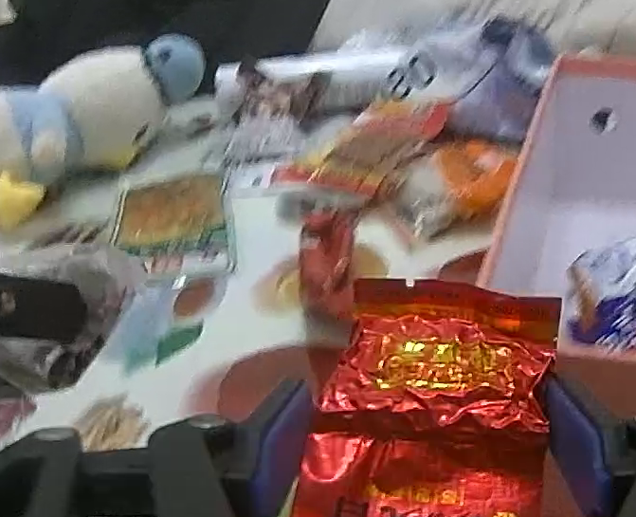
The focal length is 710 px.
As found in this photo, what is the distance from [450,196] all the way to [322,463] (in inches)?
15.18

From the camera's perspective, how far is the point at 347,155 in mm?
594

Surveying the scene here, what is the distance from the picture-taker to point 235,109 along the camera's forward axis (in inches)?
27.80

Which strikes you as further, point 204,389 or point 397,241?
point 397,241

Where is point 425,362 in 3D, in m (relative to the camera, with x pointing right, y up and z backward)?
(0.022, -0.022, -0.146)

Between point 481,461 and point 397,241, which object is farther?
point 397,241

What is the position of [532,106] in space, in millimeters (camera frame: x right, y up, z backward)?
(184, 132, -579)

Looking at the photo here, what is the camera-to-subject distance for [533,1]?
788mm

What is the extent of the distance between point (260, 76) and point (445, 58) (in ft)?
0.595

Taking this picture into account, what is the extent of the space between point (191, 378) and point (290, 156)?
0.276 metres

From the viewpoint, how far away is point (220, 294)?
0.475 m

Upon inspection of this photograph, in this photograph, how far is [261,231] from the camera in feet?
1.757

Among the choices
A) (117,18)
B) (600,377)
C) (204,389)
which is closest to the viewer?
(600,377)

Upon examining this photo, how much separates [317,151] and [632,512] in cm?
58.6

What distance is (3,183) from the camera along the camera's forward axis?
0.556 m

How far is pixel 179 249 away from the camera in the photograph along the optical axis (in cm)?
51.6

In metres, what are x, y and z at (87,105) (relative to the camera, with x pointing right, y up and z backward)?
(-0.210, 0.134, -0.600)

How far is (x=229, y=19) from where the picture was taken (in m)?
0.805

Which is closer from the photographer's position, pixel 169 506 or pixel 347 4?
pixel 169 506

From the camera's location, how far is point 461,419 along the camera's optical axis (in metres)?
0.136

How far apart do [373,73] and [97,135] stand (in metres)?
0.276

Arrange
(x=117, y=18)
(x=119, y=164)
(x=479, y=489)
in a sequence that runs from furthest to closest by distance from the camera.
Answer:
(x=117, y=18), (x=119, y=164), (x=479, y=489)

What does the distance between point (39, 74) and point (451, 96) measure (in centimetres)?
52.9
